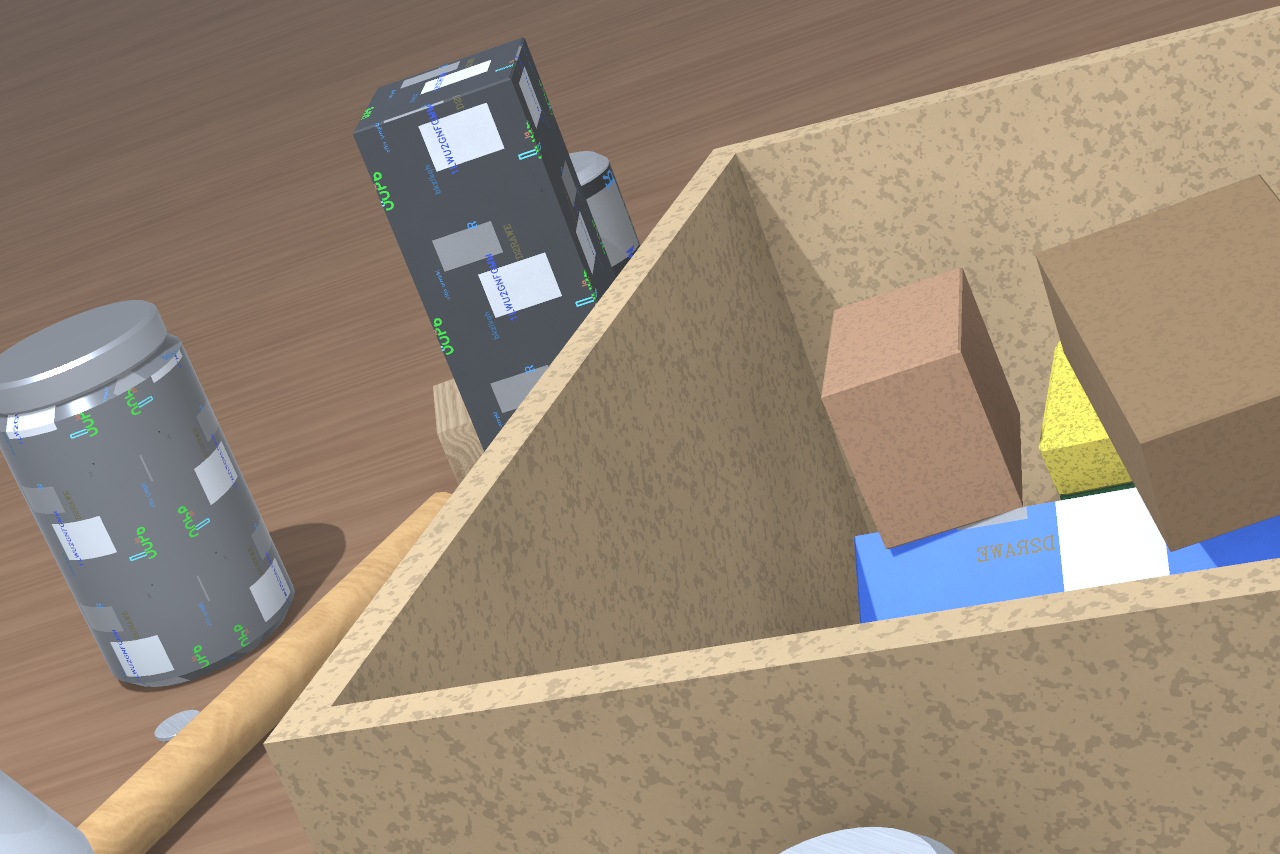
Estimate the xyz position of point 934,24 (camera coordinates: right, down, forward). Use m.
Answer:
(0.203, -0.277, 1.593)

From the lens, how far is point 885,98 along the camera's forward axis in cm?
146.7

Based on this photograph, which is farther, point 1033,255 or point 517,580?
point 1033,255

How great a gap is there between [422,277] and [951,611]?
1.597 ft

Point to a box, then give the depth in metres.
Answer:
[923,409], 0.735 metres

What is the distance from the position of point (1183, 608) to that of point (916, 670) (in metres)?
0.06

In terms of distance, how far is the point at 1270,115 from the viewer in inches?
29.95

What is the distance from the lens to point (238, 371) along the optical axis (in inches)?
55.84

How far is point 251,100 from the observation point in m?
2.25

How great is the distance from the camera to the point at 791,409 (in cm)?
82.7

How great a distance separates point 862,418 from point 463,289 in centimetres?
23.3

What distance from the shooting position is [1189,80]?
0.76 meters

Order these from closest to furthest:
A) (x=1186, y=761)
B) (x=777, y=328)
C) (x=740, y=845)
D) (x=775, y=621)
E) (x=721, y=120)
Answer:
(x=1186, y=761)
(x=740, y=845)
(x=775, y=621)
(x=777, y=328)
(x=721, y=120)

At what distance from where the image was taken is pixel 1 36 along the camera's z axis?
136.83 inches

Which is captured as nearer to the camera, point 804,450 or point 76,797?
point 804,450

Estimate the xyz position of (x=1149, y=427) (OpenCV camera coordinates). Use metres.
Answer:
(0.142, 0.000, 0.644)

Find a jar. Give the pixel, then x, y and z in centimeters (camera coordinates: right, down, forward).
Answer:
(139,495), at (-21.1, 2.9, 97.4)

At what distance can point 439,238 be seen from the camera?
2.984 ft

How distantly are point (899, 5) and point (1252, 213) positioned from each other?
3.251 ft
